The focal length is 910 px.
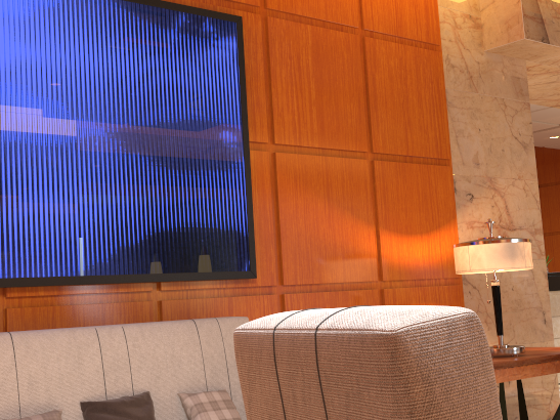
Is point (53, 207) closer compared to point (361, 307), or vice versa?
point (361, 307)

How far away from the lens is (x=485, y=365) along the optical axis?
965 millimetres

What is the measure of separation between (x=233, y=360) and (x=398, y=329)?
11.6 ft

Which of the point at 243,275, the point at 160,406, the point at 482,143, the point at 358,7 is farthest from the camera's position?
the point at 482,143

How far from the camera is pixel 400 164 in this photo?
5.81m

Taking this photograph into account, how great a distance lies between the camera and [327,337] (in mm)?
1080

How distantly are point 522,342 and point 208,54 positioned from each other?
3207mm

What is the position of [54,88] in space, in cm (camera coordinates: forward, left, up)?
(424, 105, 57)

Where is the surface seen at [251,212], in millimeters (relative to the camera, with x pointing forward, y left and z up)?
(4896, 154, -13)

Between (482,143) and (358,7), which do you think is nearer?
(358,7)

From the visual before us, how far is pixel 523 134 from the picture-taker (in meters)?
6.81

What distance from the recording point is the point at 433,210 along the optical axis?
5958 mm

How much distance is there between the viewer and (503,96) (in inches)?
264

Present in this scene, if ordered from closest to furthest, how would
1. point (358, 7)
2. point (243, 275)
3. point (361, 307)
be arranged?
point (361, 307) < point (243, 275) < point (358, 7)

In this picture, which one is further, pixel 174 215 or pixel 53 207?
pixel 174 215

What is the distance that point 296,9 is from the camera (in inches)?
212

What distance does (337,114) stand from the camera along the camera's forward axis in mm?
5493

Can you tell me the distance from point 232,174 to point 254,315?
763 mm

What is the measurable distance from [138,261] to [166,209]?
0.31m

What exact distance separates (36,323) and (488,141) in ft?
12.1

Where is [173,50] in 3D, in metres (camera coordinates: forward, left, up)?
(4.70, 0.55, 0.83)

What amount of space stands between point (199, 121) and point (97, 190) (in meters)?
0.72

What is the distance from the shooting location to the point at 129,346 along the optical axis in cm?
408
